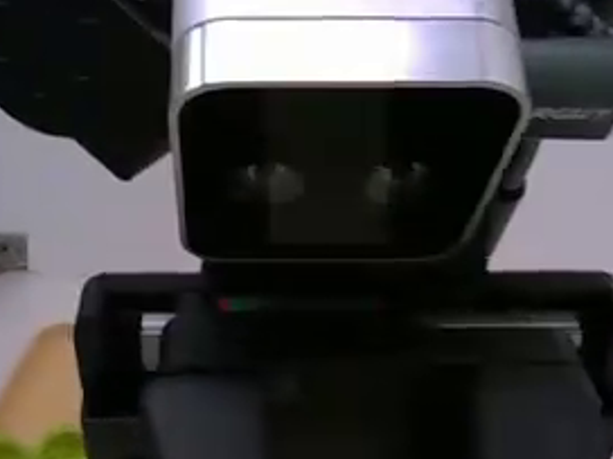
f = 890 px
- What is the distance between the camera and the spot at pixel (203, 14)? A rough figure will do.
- 4 inches
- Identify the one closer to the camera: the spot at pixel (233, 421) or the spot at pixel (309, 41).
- the spot at pixel (309, 41)
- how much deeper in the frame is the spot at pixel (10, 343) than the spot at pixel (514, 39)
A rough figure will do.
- 24 inches
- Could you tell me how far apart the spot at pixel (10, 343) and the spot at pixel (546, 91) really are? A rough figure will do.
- 27 inches
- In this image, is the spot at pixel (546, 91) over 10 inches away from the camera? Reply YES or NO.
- NO
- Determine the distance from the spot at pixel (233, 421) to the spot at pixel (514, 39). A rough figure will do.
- 3 inches
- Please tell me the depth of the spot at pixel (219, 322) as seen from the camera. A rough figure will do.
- 6 inches
